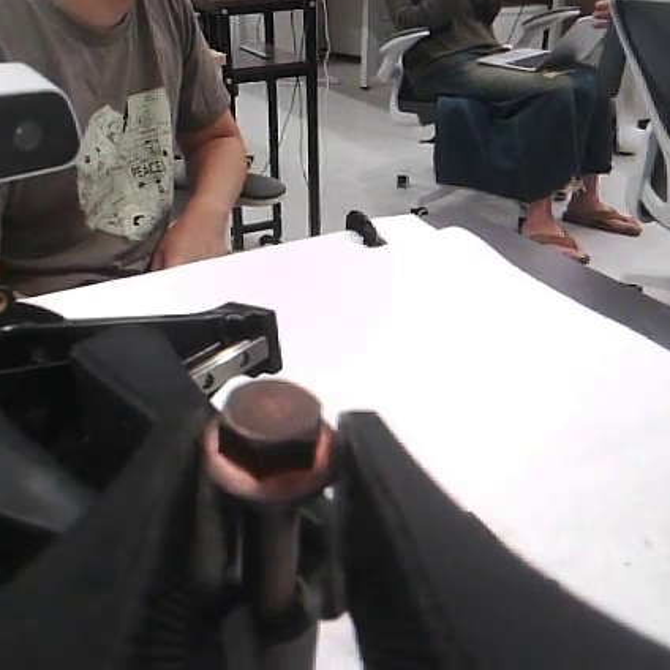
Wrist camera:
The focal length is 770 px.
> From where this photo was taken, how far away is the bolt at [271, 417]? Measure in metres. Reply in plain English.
Relative to the camera, the bolt at [271, 417] sits at a depth of 0.111 m.
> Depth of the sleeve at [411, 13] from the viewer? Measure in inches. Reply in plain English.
In this image, the depth of the sleeve at [411, 13] is roughly 102.4 in.
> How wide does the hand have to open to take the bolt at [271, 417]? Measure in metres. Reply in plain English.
The span of the bolt at [271, 417] from edge to edge is 0.014 m.
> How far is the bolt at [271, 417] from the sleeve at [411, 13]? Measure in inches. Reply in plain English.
The Euclidean distance from the bolt at [271, 417] to the sleeve at [411, 13] measures 105.2 in.
